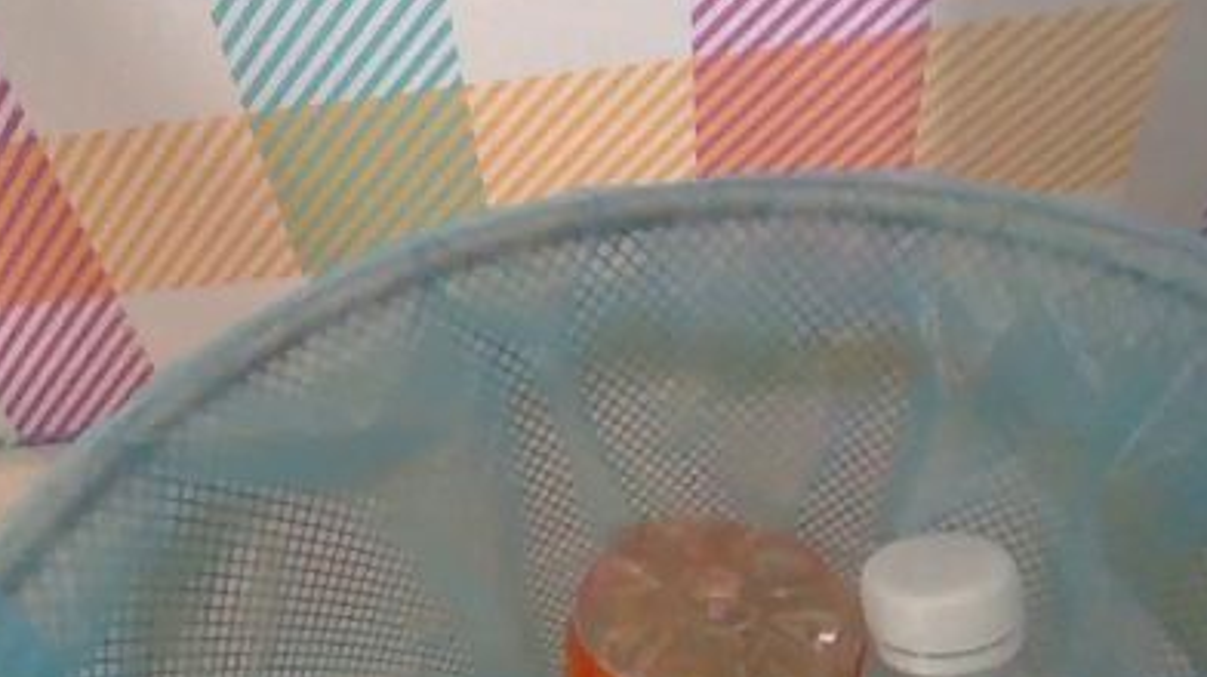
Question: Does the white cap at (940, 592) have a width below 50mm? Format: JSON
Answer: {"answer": true}

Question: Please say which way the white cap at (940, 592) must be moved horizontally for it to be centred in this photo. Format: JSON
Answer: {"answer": "left"}

